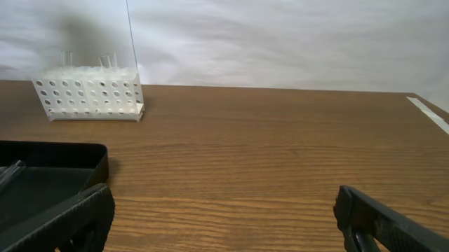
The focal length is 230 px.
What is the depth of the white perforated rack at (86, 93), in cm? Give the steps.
True size ≈ 18.7 cm
Edge pixels: (38, 93), (141, 93)
Apparent size = 141 − 38 = 103 px
Depth = focal length × true size / apparent size = 230 × 18.7 / 103 = 41.8 cm
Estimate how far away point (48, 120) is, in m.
0.452
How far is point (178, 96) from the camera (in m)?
0.562
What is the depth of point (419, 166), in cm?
37.7
